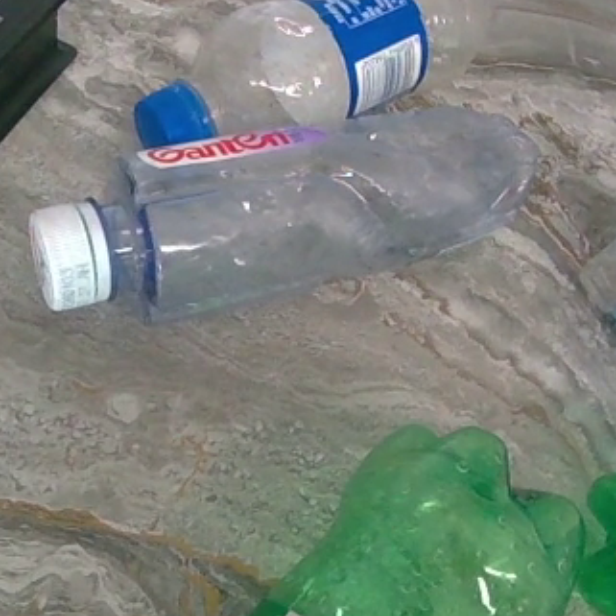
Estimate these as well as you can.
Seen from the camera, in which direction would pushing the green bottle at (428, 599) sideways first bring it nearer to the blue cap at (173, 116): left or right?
left

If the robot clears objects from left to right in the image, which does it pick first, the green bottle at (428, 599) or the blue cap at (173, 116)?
the blue cap

